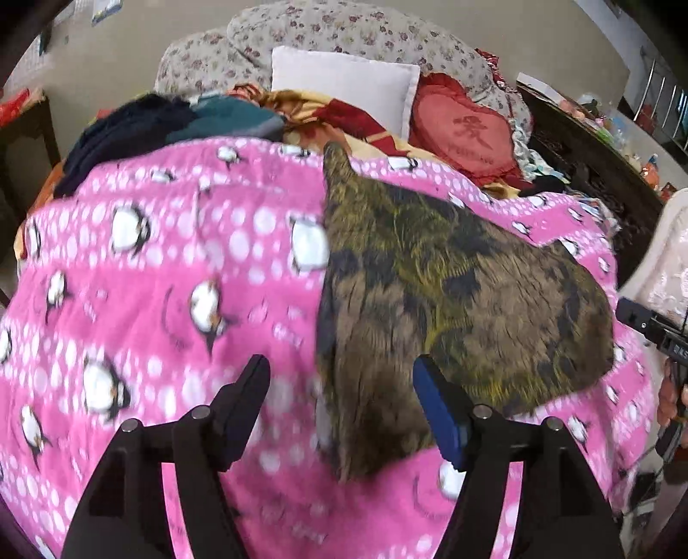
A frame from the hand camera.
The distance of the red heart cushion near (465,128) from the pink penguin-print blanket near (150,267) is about 793 millimetres.
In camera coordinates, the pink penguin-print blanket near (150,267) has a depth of 178 millimetres.
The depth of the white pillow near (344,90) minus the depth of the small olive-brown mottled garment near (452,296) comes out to 320 millimetres.
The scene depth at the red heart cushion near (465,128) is 595 millimetres.
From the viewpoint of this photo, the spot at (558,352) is 219 millimetres away.
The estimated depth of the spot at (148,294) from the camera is 172 millimetres.
